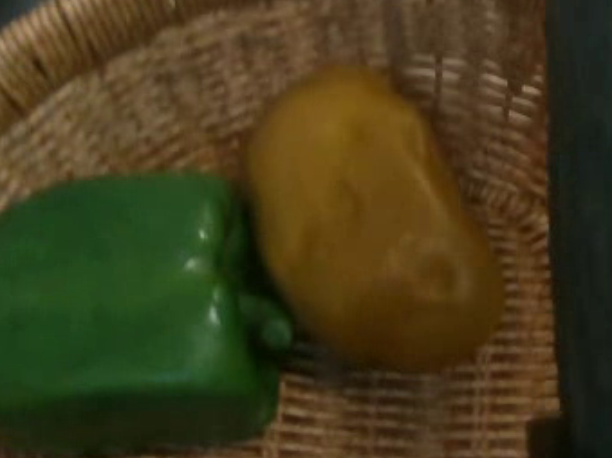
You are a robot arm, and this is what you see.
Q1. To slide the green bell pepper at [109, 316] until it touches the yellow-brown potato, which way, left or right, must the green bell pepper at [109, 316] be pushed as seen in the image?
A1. right

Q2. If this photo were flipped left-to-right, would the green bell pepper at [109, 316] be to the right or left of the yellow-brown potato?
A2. right

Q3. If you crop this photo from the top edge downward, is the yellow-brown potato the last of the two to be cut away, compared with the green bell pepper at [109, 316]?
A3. no

